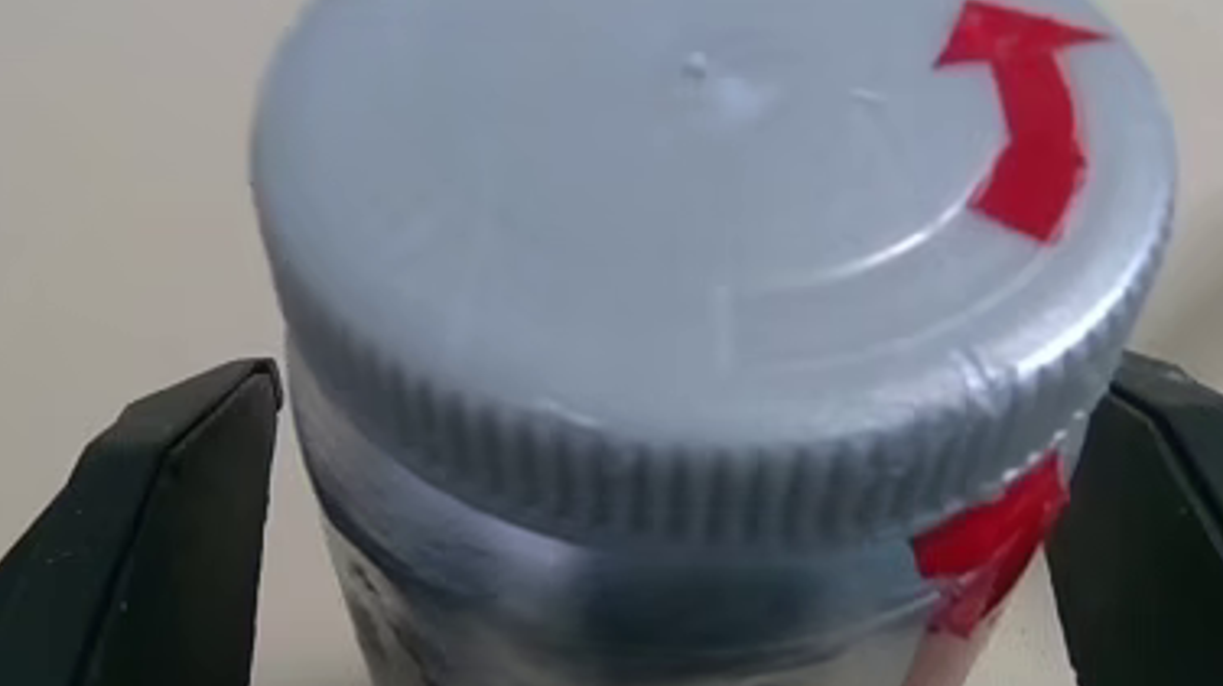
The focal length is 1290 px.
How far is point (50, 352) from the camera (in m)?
0.190
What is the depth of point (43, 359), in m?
0.189
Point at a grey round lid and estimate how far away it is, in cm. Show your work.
Pixel: (713, 199)
Opposite edges: (258, 201), (1169, 201)
Apparent size = 1169 - 258 = 911 px
Real size ~ 4.5 cm
Distance = focal length * real size / apparent size = 1290 * 4.5 / 911 = 6.4 cm
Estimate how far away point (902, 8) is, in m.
0.070
